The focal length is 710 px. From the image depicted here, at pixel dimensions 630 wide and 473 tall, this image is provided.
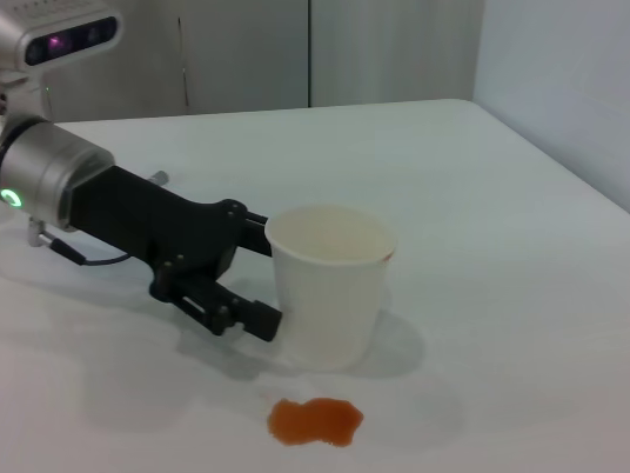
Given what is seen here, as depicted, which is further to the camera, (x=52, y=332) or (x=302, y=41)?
(x=302, y=41)

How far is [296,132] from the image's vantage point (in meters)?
0.764

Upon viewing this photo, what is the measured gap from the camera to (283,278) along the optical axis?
401 mm

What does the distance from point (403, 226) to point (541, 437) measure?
0.238 metres

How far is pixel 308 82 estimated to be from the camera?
214.3 cm

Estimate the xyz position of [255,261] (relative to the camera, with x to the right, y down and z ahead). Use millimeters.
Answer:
(-44, 19, 530)

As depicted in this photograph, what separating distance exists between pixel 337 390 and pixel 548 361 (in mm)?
135

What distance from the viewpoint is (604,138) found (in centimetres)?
66.1

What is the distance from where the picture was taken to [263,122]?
783mm

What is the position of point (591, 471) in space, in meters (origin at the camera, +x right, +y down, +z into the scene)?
(0.142, 0.120, 0.366)

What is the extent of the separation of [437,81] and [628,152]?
71.3 cm

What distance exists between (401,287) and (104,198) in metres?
0.213

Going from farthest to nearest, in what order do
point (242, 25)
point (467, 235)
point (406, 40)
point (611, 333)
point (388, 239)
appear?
1. point (242, 25)
2. point (406, 40)
3. point (467, 235)
4. point (611, 333)
5. point (388, 239)

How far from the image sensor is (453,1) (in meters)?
1.205

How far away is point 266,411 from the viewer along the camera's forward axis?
39.6 cm

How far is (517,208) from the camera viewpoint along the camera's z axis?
62.3 centimetres

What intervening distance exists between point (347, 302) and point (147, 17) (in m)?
1.782

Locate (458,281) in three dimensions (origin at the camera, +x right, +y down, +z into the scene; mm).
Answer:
(105, 33, 517)

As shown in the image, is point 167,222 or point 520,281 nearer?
point 167,222

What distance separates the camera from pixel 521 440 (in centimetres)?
38.3

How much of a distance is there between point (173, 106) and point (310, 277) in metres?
1.844

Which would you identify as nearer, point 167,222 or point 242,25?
point 167,222

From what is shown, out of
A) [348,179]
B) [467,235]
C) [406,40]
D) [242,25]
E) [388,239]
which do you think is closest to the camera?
[388,239]
